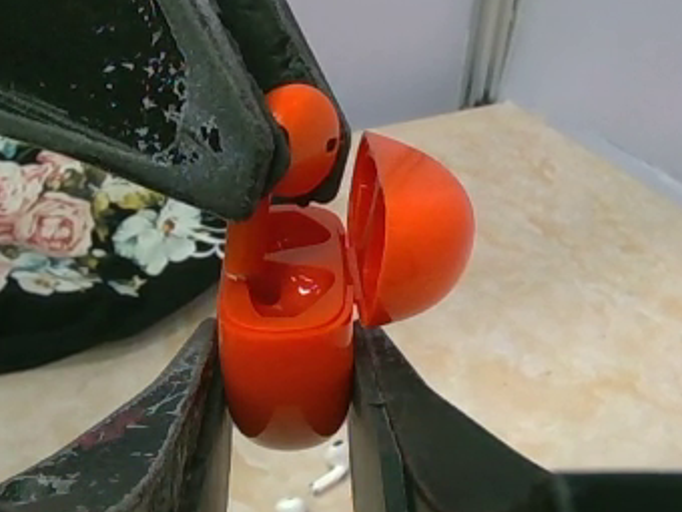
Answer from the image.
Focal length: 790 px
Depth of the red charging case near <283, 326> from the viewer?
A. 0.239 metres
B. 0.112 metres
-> B. 0.112 metres
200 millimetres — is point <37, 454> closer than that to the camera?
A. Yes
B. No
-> B. No
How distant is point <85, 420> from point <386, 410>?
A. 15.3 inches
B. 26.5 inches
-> A. 15.3 inches
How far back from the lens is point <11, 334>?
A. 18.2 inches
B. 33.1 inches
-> A. 18.2 inches
